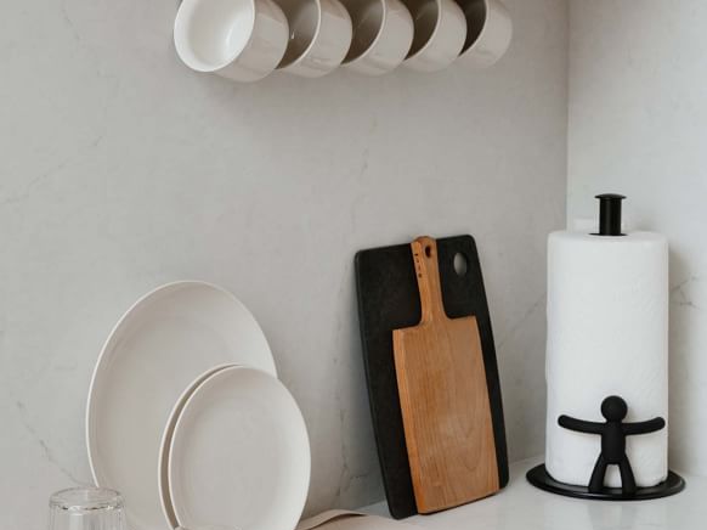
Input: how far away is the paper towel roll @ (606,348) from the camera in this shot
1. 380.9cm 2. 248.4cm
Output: 2
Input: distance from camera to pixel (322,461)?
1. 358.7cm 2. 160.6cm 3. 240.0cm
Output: 3
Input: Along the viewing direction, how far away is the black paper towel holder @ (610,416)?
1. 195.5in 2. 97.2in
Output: 2
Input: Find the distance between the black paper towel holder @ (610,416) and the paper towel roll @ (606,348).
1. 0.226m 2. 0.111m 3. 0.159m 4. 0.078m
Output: 4
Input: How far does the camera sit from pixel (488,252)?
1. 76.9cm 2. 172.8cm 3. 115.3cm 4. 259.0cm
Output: 4
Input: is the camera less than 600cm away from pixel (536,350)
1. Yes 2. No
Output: 1
